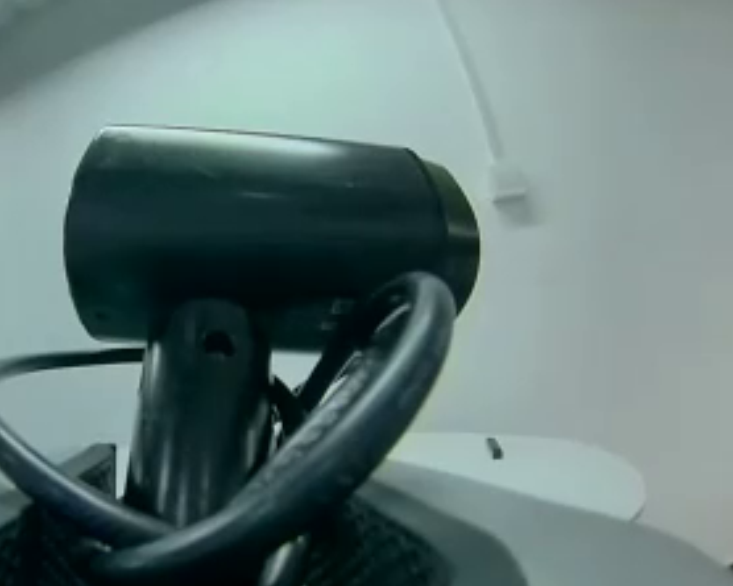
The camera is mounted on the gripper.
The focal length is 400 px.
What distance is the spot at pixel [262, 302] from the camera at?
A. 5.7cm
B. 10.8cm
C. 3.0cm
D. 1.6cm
B
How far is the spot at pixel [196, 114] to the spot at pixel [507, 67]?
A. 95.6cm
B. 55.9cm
A
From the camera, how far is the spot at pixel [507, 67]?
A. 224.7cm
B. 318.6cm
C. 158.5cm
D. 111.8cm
D
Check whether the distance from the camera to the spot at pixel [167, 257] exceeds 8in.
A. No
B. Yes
A
